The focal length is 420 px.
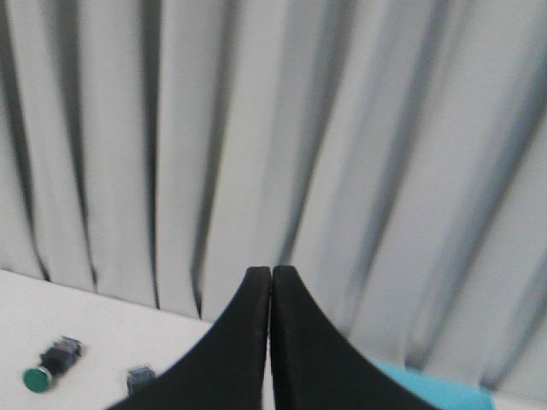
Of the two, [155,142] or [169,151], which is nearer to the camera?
[169,151]

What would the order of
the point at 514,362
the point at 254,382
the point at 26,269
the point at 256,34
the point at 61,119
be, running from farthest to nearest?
the point at 26,269 → the point at 514,362 → the point at 61,119 → the point at 256,34 → the point at 254,382

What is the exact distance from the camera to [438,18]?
46.8 cm

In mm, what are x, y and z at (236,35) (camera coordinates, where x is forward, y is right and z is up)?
(510, -41, 193)

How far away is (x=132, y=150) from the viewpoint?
587 mm

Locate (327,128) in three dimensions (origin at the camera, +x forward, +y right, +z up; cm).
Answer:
(52.4, 7.1, 8.3)

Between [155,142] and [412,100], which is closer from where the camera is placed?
[412,100]

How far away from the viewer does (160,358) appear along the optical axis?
64.8 centimetres

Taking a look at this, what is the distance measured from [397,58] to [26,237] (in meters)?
0.659

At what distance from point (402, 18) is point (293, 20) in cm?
11.8

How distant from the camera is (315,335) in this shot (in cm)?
7.9

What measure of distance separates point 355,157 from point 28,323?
57.4cm

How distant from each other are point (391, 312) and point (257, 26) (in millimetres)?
430

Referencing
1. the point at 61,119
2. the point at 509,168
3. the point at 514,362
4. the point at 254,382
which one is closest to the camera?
the point at 254,382

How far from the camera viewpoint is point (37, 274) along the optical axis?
2.550 ft

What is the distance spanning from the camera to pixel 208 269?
2.156 ft

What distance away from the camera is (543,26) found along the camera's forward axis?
16.82 inches

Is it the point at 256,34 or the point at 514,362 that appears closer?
the point at 256,34

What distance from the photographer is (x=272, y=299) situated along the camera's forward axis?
96 mm

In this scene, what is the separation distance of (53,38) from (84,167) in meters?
0.190

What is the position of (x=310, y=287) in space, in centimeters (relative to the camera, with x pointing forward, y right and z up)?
(62.5, 5.9, -13.7)

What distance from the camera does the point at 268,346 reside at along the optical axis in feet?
0.344

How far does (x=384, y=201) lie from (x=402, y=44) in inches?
7.95
